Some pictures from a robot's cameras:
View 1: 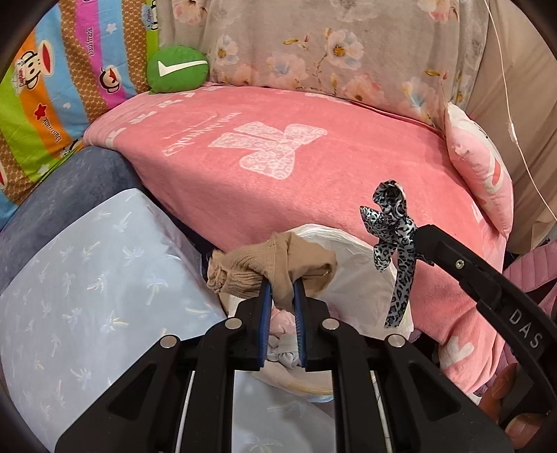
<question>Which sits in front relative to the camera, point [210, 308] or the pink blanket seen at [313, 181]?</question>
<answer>point [210, 308]</answer>
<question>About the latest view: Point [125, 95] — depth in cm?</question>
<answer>69.1 cm</answer>
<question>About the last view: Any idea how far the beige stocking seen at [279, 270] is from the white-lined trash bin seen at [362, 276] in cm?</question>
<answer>28.8 cm</answer>
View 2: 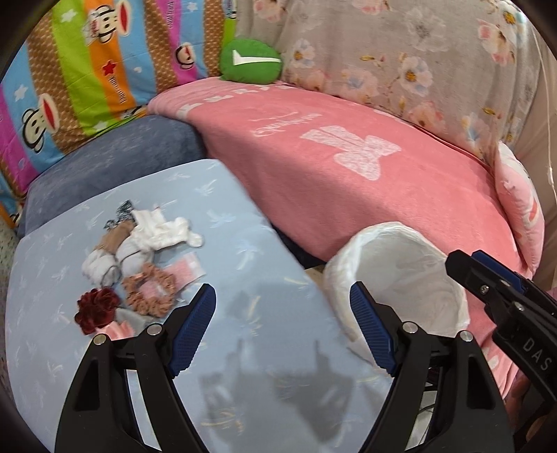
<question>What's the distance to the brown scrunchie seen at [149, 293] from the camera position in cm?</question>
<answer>22.4 cm</answer>
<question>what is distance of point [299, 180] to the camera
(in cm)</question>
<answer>45.5 cm</answer>
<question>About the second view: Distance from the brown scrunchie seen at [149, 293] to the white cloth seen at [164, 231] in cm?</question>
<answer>9.8 cm</answer>
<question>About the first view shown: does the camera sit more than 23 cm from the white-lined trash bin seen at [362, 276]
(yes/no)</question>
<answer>yes</answer>
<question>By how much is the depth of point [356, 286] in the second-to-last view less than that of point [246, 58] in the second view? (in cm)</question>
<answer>49.1 cm</answer>
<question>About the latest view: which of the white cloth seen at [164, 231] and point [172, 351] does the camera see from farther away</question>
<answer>the white cloth seen at [164, 231]</answer>
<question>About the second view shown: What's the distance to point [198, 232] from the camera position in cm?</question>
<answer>31.5 cm</answer>
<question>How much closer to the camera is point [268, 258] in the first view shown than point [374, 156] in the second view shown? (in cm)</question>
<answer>35.7 cm</answer>
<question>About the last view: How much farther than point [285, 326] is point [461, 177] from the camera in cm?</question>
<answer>24.4 cm</answer>
